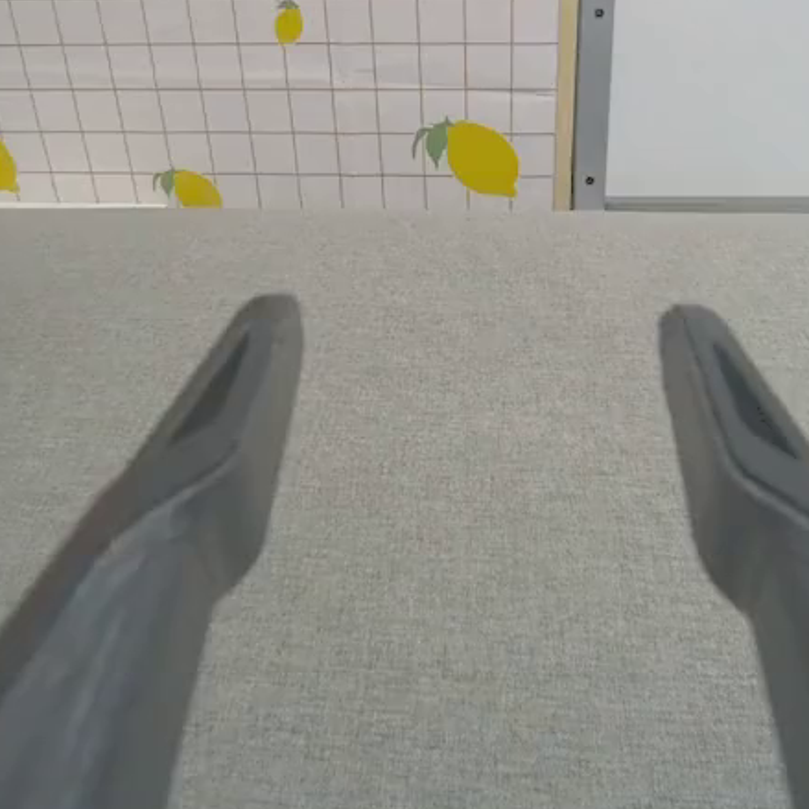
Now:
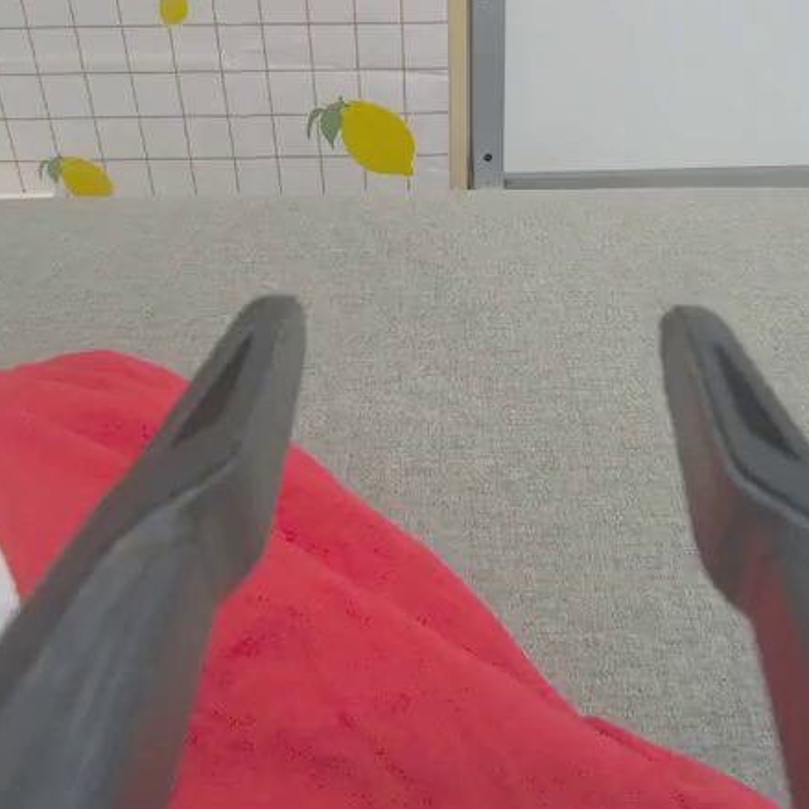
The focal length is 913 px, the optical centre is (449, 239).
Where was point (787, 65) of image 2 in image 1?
out of view
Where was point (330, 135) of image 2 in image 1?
[435, 154]
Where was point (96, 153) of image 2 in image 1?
[208, 167]
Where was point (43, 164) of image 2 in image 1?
[157, 176]
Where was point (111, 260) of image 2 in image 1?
[242, 270]
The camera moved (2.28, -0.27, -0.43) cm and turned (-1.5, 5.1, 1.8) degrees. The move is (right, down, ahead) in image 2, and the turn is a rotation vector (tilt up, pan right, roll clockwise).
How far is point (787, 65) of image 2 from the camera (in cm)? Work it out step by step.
Same point in image 1: out of view, so can't triangulate
Depth by eye ≈ 113.5 cm
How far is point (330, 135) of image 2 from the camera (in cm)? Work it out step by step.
Same point in image 1: (435, 154)
Lens distortion: small
Corrected for the turn = (435, 154) rotated by (1.5, -5.1, -1.8) degrees = (350, 131)
Shift in x = 350 − 330 = 20 px
Pixels from centre = 350 − 449 = -99 px
Depth = (focal length × move right − pixels from centre × move ahead) ÷ shift = (913 × 2.28 − (-99) × (-0.43)) ÷ 20 = (2081.64 − 42.57) ÷ 20 = 2039.07 ÷ 20 = 102.0 cm
